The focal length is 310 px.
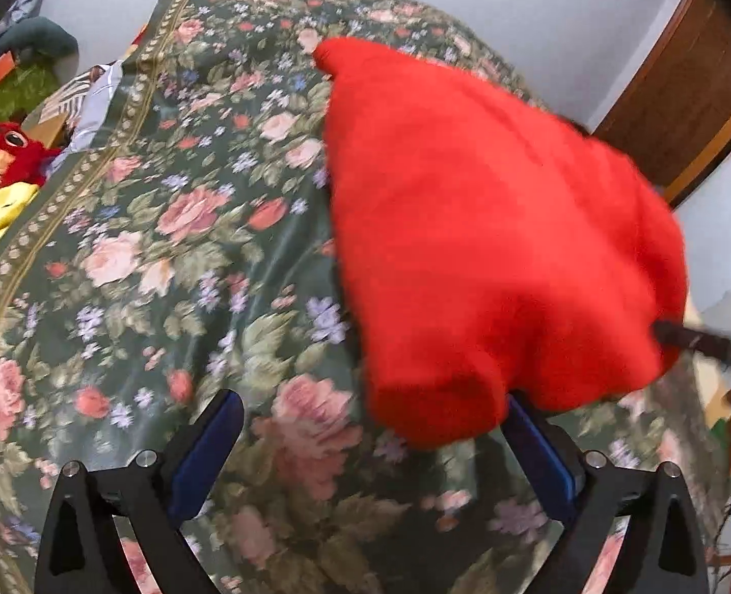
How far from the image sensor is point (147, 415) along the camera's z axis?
0.129 metres

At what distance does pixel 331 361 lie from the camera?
139mm

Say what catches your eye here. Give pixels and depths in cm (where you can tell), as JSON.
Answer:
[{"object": "wooden door", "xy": [686, 89]}, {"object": "floral bedspread", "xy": [177, 262], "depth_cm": 18.0}, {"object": "red garment", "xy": [488, 232]}]

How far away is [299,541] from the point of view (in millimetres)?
96

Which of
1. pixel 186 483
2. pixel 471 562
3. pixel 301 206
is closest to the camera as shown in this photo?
pixel 186 483

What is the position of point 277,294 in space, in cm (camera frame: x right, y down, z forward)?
(-4.7, -0.1, 16.2)

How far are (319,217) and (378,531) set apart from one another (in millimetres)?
167

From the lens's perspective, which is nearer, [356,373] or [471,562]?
[471,562]

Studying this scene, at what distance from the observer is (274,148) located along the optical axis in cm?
25.1

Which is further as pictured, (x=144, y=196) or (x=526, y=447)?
(x=144, y=196)

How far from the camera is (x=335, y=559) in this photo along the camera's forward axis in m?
0.089

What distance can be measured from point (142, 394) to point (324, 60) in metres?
0.235

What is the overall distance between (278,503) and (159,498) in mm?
72

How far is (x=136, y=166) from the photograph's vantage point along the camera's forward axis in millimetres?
250

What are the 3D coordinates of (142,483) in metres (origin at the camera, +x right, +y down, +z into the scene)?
(-0.056, 0.046, 0.052)

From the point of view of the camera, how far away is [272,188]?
0.225 meters

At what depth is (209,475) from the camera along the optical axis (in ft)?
0.244

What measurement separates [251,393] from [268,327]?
0.034m
